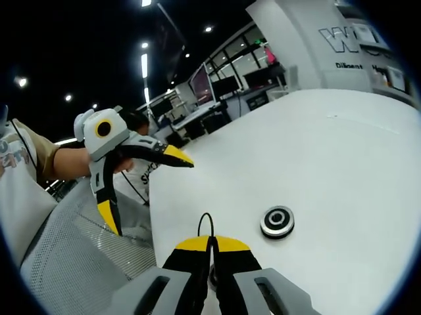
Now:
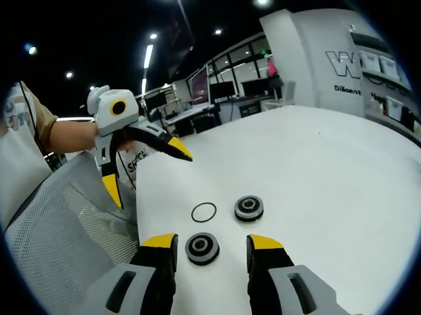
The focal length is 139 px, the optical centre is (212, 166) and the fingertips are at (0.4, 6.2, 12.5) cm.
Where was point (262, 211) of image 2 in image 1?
[292, 225]
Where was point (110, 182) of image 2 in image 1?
[104, 209]
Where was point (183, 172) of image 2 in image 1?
[193, 179]
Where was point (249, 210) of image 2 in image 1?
[278, 226]
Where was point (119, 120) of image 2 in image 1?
[108, 141]
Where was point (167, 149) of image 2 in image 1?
[164, 159]
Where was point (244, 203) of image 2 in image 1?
[271, 216]
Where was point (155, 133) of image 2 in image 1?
[149, 145]
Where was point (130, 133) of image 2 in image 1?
[124, 151]
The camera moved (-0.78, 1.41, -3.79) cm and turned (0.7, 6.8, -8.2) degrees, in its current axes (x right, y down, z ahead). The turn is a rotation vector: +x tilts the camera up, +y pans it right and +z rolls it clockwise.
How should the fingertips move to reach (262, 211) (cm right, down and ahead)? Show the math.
Match in image 1: (292, 225)
Lens distortion: too large to triangulate
Depth ~ 17.6 cm
Right of the camera ~ 6.9 cm
Down from the camera ~ 6.3 cm
Offset = (right, down, depth) - fingertips = (6.9, 6.3, 17.6) - (0.4, 6.2, 12.5) = (6.5, 0.1, 5.1) cm
Would the fingertips close on that exact spot? no
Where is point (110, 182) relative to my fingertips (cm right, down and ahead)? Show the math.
Match in image 1: (104, 209)
Lens distortion: too large to triangulate
Depth ~ 14.3 cm
Right of the camera ~ -13.1 cm
Down from the camera ~ 2.1 cm
Offset = (right, down, depth) - fingertips = (-13.1, 2.1, 14.3) - (0.4, 6.2, 12.5) = (-13.5, -4.1, 1.8) cm
Would the fingertips close on that exact spot? no
